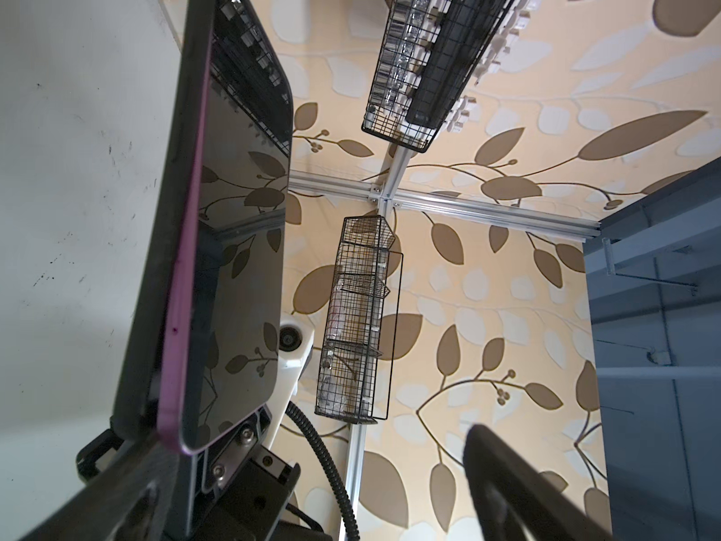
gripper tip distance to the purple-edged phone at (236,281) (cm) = 5.9
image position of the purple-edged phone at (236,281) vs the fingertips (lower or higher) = higher
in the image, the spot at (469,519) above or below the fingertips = below
